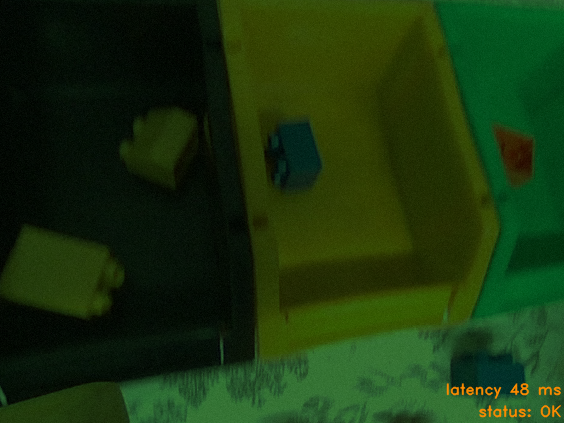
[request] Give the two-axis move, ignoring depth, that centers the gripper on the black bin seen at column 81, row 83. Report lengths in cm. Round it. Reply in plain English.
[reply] Roughly 16 centimetres to the left and 3 centimetres up.
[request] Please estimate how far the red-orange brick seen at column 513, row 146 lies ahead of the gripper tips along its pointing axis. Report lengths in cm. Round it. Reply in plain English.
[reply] I'd say 25 centimetres.
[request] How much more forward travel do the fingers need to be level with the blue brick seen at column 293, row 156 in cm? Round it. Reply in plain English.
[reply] Approximately 18 centimetres.
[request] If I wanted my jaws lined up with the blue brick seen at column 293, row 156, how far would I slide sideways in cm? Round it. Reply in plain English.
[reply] Roughly 3 centimetres to the left for the blue brick seen at column 293, row 156.
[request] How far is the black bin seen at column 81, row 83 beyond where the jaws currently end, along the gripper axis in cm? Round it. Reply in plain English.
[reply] Approx. 20 centimetres.
